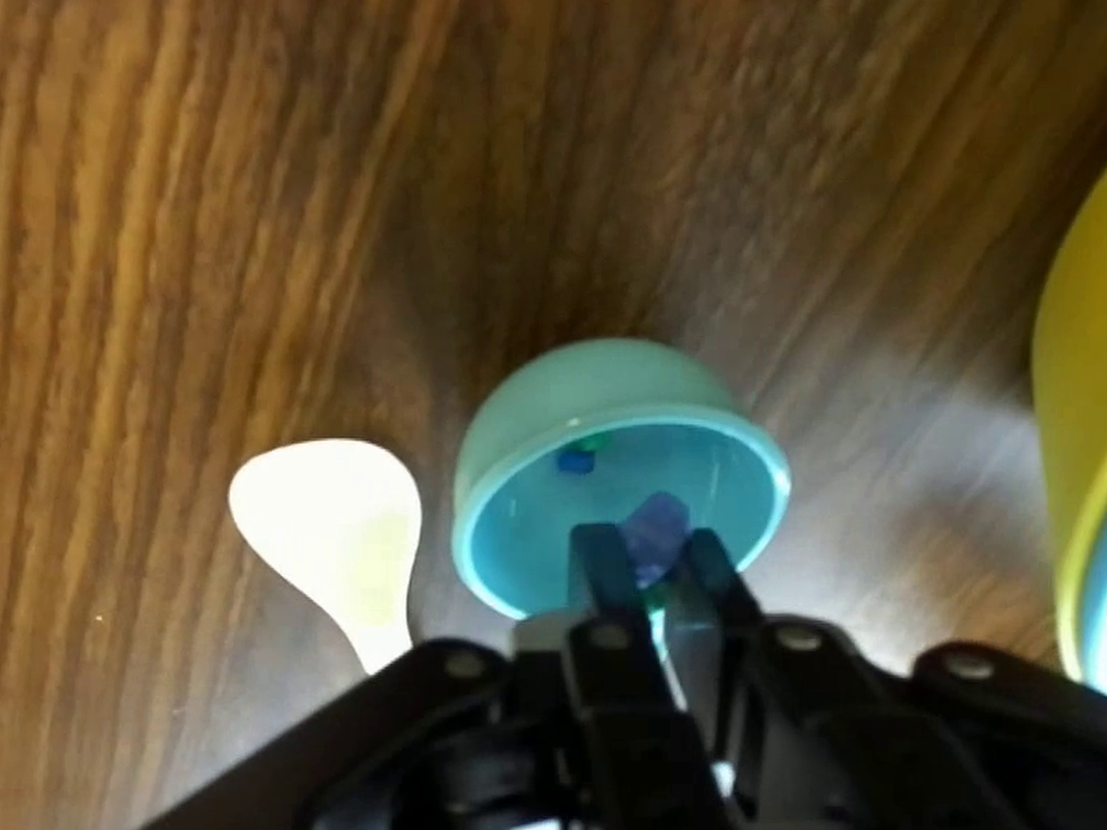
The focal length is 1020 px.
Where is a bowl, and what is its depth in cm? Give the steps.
Location: (623, 401)
Opposite edges: (453, 501), (763, 432)
Size in pixels = sqrt((763 - 453)^2 + (501 - 432)^2) = 318 px
Real size ≈ 5.3 cm
Distance = focal length * real size / size in pixels = 1020 * 5.3 / 318 = 17.0 cm
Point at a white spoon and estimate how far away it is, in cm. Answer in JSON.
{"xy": [326, 505], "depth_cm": 20.7}
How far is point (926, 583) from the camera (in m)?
0.259
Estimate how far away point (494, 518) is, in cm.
19.5
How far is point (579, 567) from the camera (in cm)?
15.5
